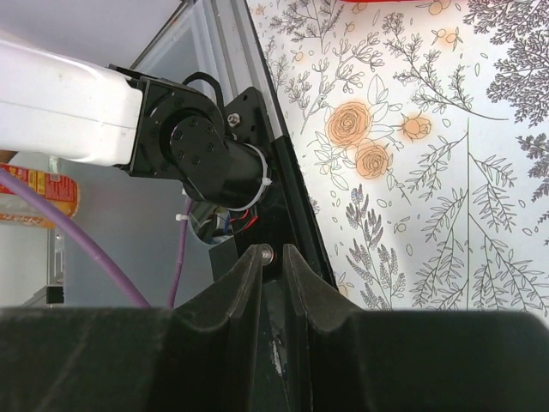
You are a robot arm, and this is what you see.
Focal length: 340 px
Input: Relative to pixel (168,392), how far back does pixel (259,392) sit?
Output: 0.257 m
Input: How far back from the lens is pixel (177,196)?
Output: 0.415 m
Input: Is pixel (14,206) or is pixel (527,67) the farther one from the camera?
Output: Pixel (14,206)
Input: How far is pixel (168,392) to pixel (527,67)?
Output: 0.263 m
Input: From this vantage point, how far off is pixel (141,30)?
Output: 0.505 m
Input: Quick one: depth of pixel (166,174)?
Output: 0.233 m
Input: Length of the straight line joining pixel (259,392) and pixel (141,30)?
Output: 0.515 m
